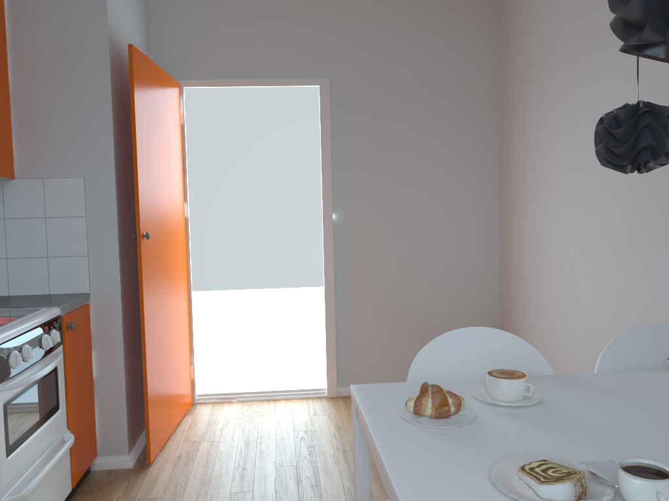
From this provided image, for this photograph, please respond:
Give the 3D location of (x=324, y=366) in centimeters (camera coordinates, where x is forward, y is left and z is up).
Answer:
(847, -11, -180)

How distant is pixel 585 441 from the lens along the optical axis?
1.13 metres

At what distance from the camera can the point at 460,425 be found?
122 cm

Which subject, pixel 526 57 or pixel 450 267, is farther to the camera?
pixel 450 267

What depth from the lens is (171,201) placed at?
3314 millimetres

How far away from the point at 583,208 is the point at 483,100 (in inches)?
49.3

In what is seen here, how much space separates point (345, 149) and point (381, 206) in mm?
435

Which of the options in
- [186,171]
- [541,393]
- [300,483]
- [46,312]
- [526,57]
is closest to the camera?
[541,393]

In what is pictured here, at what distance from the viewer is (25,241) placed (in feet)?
8.94

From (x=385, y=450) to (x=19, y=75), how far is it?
2.48 metres

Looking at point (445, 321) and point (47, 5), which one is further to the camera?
point (445, 321)

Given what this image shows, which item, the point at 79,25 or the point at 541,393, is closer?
the point at 541,393

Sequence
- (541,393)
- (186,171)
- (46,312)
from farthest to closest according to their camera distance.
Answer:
(186,171)
(46,312)
(541,393)

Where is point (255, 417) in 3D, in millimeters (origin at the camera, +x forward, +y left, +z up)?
(3450, 369, -1037)

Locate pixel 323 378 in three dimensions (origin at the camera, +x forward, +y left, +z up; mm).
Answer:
(7890, -82, -1837)

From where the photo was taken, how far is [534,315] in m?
3.37

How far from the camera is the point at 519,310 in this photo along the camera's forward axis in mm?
3571

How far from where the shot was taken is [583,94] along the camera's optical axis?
277cm

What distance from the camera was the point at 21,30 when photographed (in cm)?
267

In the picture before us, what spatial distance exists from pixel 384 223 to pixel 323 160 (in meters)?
0.57

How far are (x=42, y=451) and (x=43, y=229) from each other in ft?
3.44

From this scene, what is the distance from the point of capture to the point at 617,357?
169cm

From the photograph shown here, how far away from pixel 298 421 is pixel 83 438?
4.01ft
